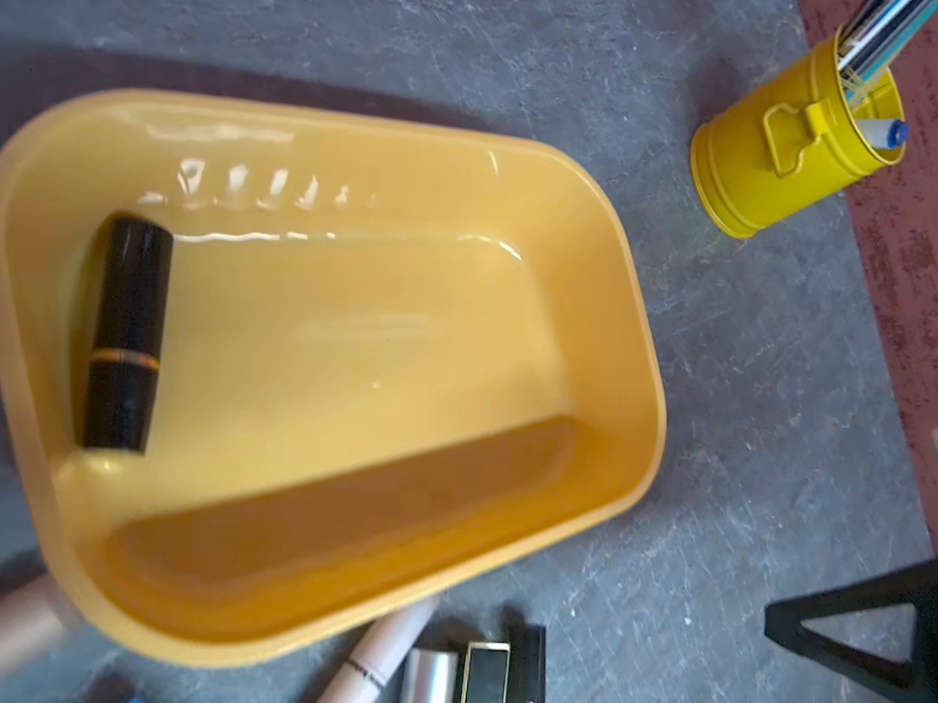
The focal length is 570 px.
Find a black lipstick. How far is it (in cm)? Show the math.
Pixel: (124, 336)
Edges: (115, 450), (139, 217)
Span in the image = sqrt((139 - 115)^2 + (450 - 217)^2) = 234 px
Real span ≈ 7.9 cm
Distance from the camera = focal length * real span / span in the image = 570 * 7.9 / 234 = 19.2 cm
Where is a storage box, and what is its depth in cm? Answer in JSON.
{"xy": [643, 415], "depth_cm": 29.0}
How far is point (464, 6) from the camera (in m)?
0.34
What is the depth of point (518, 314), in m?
0.32
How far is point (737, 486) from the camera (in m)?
0.42
